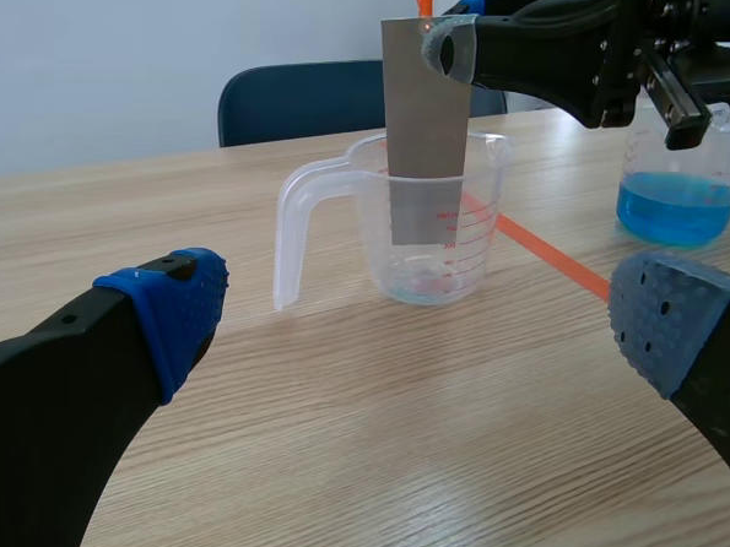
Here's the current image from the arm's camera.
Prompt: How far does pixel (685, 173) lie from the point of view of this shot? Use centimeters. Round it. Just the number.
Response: 33

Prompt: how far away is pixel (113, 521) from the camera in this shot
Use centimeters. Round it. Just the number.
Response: 18

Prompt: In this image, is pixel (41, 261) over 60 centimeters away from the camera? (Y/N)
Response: N

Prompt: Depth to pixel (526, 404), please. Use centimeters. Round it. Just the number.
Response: 22

